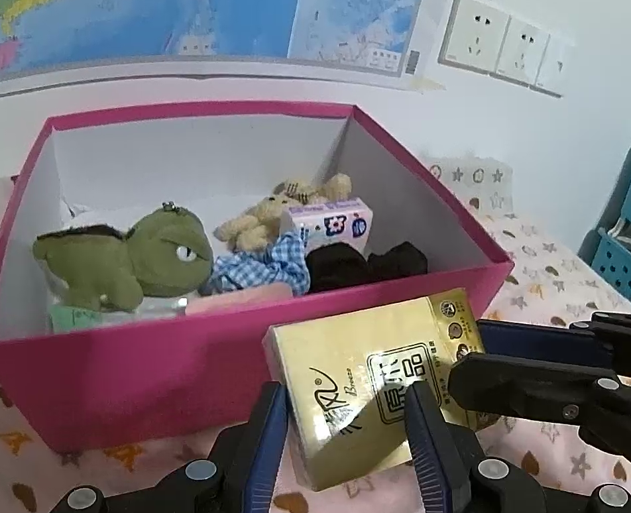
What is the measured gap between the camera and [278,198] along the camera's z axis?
0.363 m

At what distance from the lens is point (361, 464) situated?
11.3 cm

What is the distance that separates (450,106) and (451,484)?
0.484 metres

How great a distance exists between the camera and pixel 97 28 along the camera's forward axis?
0.917 ft

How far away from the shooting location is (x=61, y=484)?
0.569ft

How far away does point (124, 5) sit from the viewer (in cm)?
27.7

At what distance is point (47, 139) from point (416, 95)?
38.8 centimetres

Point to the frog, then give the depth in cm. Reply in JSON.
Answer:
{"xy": [133, 258], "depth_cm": 25.3}

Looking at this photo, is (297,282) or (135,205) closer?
(297,282)

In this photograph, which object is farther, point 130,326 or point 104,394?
point 104,394

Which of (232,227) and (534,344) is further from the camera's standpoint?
(232,227)

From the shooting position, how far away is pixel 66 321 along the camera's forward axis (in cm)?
20.9

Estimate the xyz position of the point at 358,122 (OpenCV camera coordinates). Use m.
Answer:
(0.040, -0.132, 0.385)

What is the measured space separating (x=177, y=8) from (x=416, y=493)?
0.414 metres

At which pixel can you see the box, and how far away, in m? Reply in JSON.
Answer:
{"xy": [187, 372], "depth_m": 0.180}

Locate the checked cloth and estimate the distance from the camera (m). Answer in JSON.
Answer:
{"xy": [266, 269], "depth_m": 0.269}

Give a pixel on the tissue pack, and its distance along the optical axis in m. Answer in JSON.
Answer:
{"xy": [379, 386], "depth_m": 0.121}

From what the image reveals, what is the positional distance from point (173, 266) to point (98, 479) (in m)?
0.144

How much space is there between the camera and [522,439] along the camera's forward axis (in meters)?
0.246

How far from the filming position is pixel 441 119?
477 mm

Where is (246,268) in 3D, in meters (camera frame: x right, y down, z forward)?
(-0.046, 0.007, 0.267)
